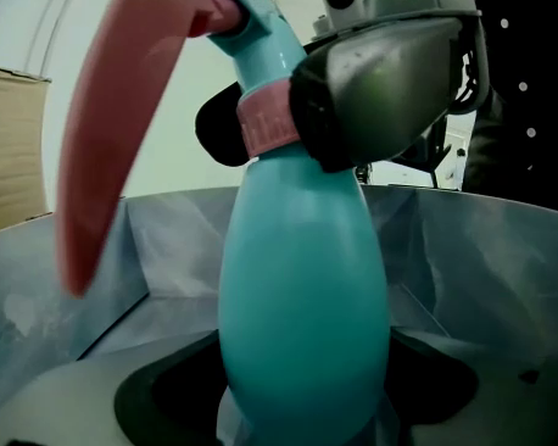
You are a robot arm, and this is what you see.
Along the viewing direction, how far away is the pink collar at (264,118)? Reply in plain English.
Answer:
About 6.4 centimetres.
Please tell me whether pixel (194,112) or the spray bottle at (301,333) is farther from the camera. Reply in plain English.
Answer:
Pixel (194,112) lies farther out.
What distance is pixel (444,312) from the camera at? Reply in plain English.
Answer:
It's 11.5 centimetres away.
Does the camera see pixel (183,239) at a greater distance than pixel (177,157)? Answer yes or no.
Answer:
No
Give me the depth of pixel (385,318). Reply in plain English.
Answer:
Roughly 5.7 centimetres from the viewpoint.
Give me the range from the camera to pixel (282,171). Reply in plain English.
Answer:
I'd estimate 6.4 centimetres.
